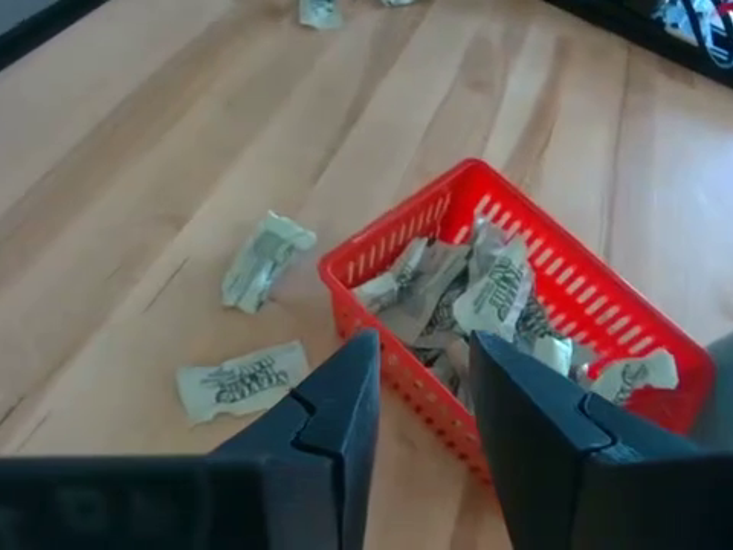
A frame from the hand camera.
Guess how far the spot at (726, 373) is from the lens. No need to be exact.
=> 20 centimetres
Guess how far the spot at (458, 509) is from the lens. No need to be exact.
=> 21 centimetres
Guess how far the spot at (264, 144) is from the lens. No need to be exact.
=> 30 centimetres
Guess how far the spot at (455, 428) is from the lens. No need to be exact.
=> 20 centimetres
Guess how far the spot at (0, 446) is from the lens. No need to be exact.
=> 19 centimetres
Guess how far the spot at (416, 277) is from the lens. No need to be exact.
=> 24 centimetres
